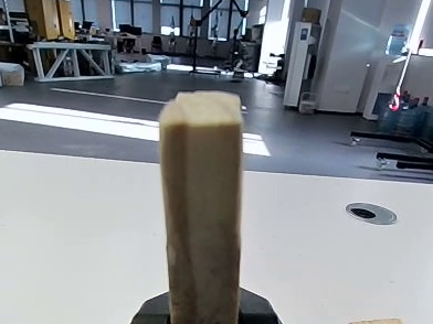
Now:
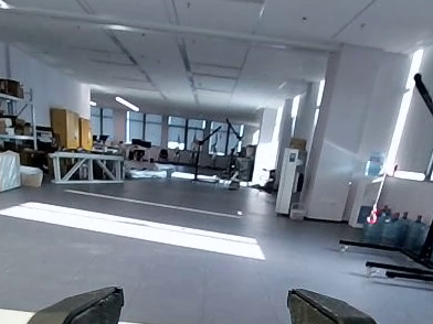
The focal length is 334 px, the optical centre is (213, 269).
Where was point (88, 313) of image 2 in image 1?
on the gripper
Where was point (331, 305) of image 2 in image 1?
on the gripper
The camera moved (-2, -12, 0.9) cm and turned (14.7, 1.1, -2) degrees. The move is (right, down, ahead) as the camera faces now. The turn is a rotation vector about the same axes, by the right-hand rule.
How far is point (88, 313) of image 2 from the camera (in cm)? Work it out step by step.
Same point in image 1: it moves with the camera, so can't triangulate
Estimated depth ≈ 7.8 cm
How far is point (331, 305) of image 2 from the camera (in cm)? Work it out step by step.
Same point in image 1: it moves with the camera, so can't triangulate
Estimated depth ≈ 7.9 cm
